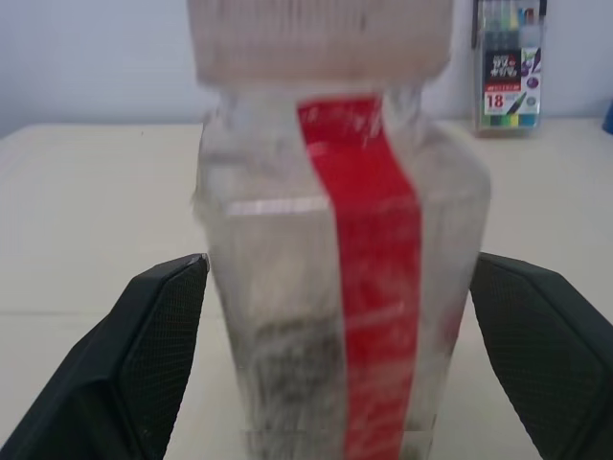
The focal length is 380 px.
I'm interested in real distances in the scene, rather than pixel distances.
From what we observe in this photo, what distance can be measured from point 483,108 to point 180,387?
0.47 metres

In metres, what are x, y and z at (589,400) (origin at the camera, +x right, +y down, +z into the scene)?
(0.042, 0.025, 0.057)

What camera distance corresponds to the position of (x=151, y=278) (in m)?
0.07

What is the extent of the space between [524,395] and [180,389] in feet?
0.22

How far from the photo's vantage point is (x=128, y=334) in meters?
0.06

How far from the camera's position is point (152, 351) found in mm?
65

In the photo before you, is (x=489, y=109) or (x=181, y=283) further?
(x=489, y=109)

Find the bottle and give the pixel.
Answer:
(335,279)

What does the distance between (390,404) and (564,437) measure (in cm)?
3.6

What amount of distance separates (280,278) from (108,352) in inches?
1.48

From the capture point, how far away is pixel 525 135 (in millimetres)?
477

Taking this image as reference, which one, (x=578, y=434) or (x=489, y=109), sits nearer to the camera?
(x=578, y=434)

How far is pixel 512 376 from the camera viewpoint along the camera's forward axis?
0.243 ft

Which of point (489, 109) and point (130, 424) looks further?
point (489, 109)

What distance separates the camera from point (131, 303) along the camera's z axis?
6.8 centimetres

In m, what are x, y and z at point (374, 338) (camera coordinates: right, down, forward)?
(0.013, 0.021, 0.076)

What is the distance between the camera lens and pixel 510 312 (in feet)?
0.25

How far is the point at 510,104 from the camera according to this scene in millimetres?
440
